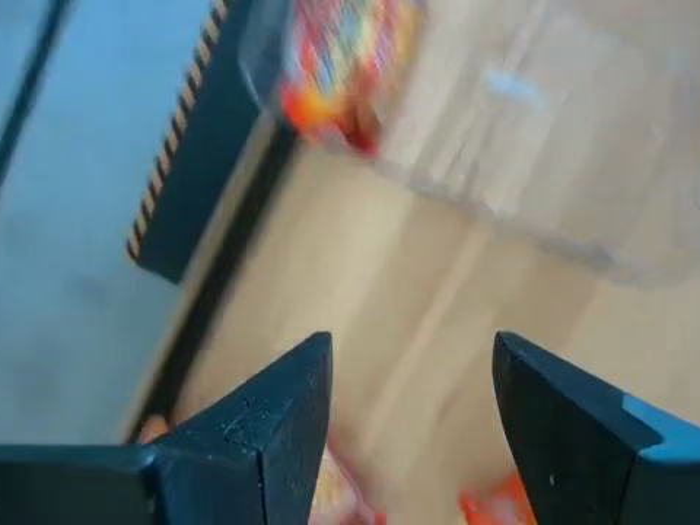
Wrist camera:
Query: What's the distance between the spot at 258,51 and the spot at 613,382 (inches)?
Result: My estimate is 14.3 inches.
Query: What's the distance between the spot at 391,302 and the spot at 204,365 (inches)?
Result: My estimate is 6.5 inches.
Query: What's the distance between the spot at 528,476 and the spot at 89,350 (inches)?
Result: My estimate is 59.0 inches.
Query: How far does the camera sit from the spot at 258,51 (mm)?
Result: The camera is 380 millimeters from the spot at 258,51.
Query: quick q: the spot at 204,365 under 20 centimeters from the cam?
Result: Nope.
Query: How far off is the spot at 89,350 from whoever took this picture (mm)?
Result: I'd say 1355 millimeters.
